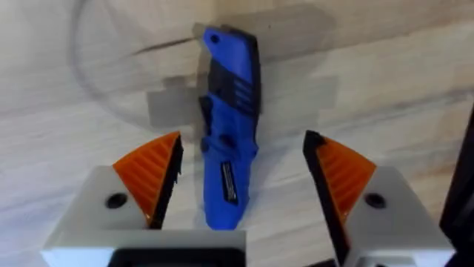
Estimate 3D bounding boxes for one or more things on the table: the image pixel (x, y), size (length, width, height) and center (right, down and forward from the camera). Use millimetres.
1. blue utility knife: [230, 107]; [191, 49, 44]; [-10, 3, 255] mm

